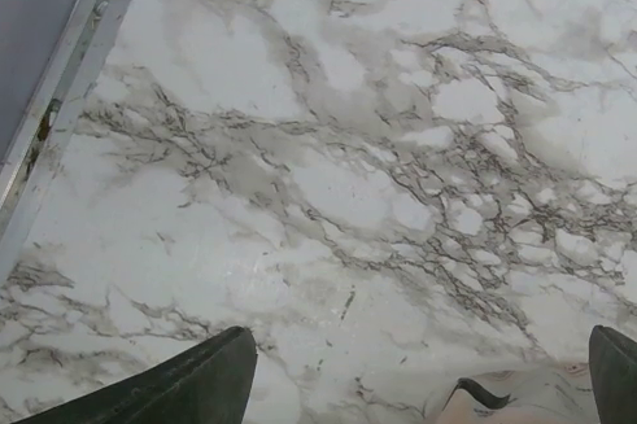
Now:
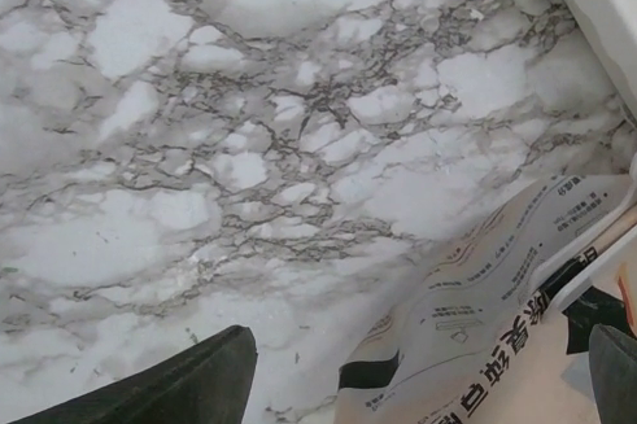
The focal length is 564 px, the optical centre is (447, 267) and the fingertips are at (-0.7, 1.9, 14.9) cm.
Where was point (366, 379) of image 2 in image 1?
[480, 397]
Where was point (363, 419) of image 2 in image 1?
[469, 417]
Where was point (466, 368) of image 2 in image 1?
[571, 423]
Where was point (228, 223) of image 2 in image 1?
[432, 243]
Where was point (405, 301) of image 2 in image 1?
[527, 371]
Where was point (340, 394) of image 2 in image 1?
[456, 393]
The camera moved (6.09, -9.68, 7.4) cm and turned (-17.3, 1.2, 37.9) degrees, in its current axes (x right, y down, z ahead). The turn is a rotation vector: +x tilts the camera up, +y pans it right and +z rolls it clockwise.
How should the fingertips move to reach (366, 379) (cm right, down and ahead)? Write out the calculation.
Same point in image 1: (480, 397)
Lens distortion: small
Corrected for the turn = (480, 397) rotated by (17.3, -1.2, -37.9) degrees = (486, 193)
Parallax in y = 193 - 379 = -186 px
Pixels from centre = 193 - 267 = -74 px
Depth = (focal length * move down - pixels from centre * move ahead) / parallax = (564 * (-9.68) - (-74) * 7.4) / (-186) = (-5459.52 - (-547.6)) / (-186) = -4911.92 / (-186) = 26.4 cm
Right of the camera = (x - centre x) * depth / focal length = (366 - 447) * 26.4 / 564 = -3.8 cm
Down from the camera = (y - centre y) * depth / focal length = (379 - 267) * 26.4 / 564 = 5.2 cm
Offset = (right, down, depth) - fingertips = (-3.8, 5.2, 26.4) - (-0.7, 1.9, 14.9) = (-3.1, 3.3, 11.5) cm
If I closed now, would that point be between the fingertips? no
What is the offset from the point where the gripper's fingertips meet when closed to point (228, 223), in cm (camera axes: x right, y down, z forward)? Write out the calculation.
Same point in image 1: (432, 243)
Lens distortion: small
Corrected for the turn = (432, 243) rotated by (17.3, -1.2, -37.9) degrees = (351, 97)
Parallax in y = 97 - 223 = -126 px
Pixels from centre = 97 - 267 = -170 px
Depth = (focal length * move down - pixels from centre * move ahead) / parallax = (564 * (-9.68) - (-170) * 7.4) / (-126) = (-5459.52 - (-1258)) / (-126) = -4201.52 / (-126) = 33.3 cm
Right of the camera = (x - centre x) * depth / focal length = (228 - 447) * 33.3 / 564 = -12.9 cm
Down from the camera = (y - centre y) * depth / focal length = (223 - 267) * 33.3 / 564 = -2.6 cm
Offset = (right, down, depth) - fingertips = (-12.9, -2.6, 33.3) - (-0.7, 1.9, 14.9) = (-12.2, -4.5, 18.4) cm
If I closed now, would that point be between the fingertips? no
